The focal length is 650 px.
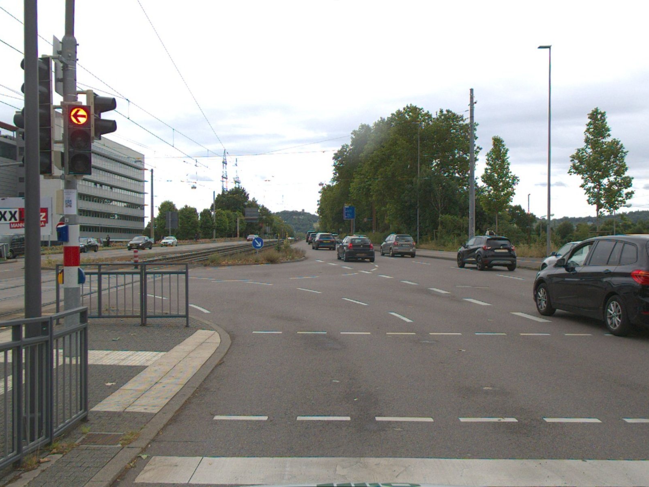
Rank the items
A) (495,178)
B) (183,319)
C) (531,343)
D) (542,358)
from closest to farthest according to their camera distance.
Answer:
(542,358)
(531,343)
(183,319)
(495,178)

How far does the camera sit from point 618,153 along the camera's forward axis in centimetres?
3464

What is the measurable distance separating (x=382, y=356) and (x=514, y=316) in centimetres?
530

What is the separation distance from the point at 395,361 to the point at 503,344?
2033mm

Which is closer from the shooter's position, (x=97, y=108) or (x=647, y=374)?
(x=647, y=374)

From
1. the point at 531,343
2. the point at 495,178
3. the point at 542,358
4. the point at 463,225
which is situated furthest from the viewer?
the point at 463,225

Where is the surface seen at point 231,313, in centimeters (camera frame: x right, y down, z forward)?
(-186, 133, 1312)

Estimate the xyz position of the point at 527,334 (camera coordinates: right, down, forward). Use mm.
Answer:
(3297, 1412, 10598)

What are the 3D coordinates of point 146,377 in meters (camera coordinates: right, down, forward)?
(-1.92, 1.37, 7.11)

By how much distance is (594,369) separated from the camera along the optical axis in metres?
7.86

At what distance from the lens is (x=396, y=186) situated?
69545 millimetres

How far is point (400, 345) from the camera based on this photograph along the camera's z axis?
951 centimetres

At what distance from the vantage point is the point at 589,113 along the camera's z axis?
117 ft

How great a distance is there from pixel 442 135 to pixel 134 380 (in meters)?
62.3

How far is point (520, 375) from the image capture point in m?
7.55

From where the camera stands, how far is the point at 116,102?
8.26 metres

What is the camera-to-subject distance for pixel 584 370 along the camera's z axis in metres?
7.78

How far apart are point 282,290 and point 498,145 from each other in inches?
1323

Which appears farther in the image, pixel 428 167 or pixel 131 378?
pixel 428 167

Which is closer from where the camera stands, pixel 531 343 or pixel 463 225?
pixel 531 343

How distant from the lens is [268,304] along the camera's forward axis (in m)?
14.8

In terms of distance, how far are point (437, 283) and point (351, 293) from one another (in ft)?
16.9

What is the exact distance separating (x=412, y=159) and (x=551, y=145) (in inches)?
1114
